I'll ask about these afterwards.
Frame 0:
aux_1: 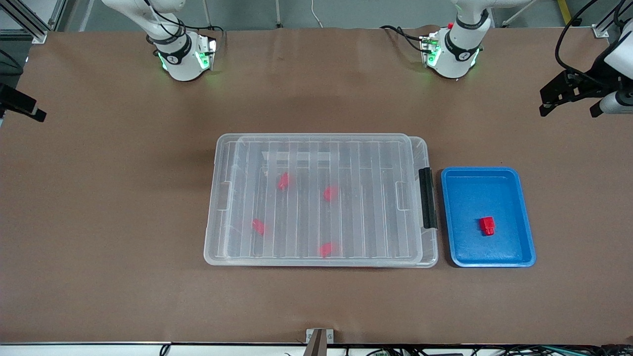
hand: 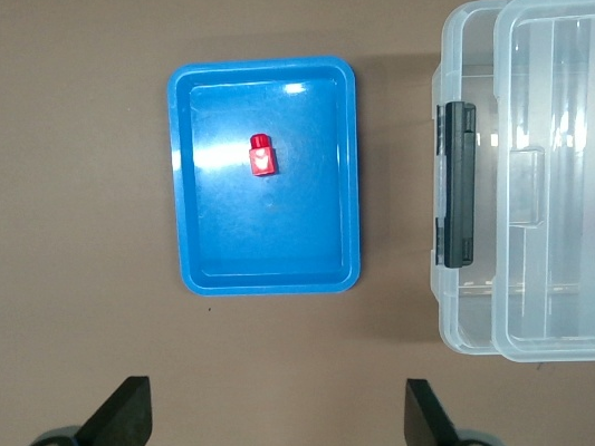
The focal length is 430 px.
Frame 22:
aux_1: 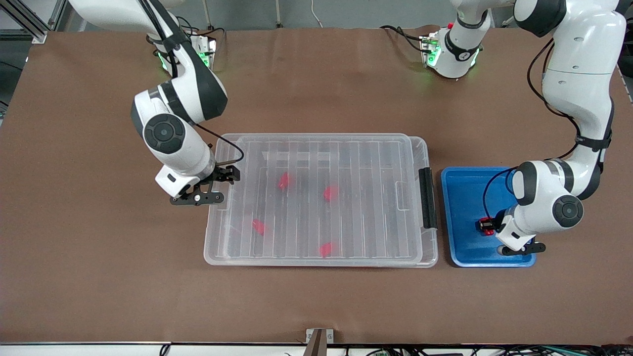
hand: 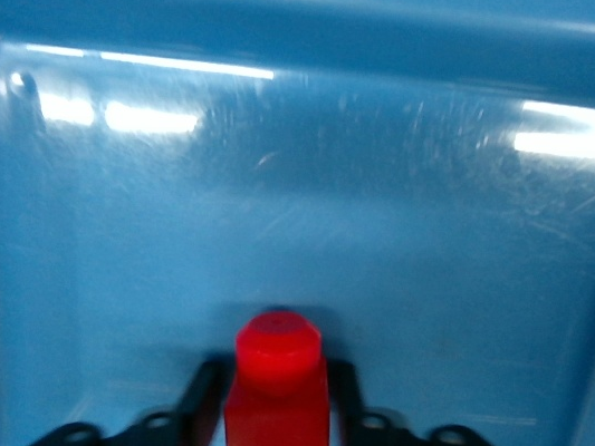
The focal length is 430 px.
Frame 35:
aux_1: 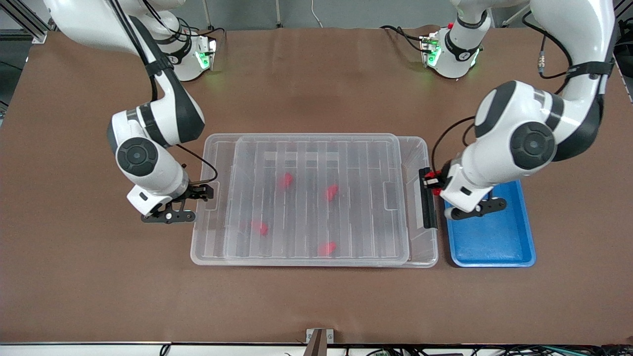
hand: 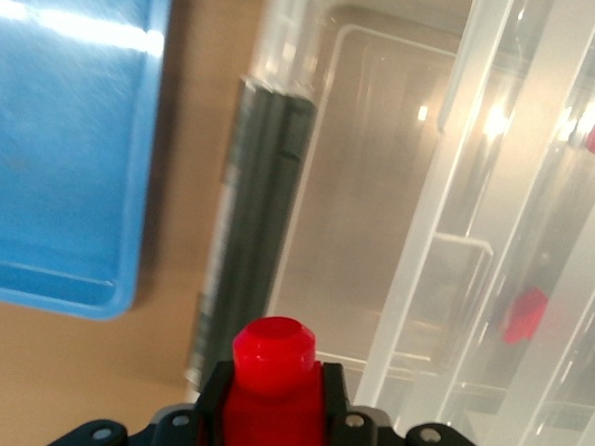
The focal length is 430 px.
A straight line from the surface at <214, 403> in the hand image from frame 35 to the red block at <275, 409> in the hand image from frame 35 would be 1.8 cm long.
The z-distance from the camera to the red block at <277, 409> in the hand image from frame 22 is 12.4 cm.
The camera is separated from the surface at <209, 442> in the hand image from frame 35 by 12.2 cm.
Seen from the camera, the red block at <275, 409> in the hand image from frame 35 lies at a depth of 12.8 cm.
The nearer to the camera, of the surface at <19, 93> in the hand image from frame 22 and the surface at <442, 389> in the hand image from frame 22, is the surface at <19, 93> in the hand image from frame 22.
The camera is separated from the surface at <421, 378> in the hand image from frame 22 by 15.5 cm.
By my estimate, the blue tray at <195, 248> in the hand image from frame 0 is 65.9 cm from the camera.
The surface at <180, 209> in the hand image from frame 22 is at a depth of 14.3 cm.
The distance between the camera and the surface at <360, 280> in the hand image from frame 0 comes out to 65.6 cm.
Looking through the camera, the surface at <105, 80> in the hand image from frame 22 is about 13.4 cm away.
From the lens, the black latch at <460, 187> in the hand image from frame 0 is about 46.4 cm away.
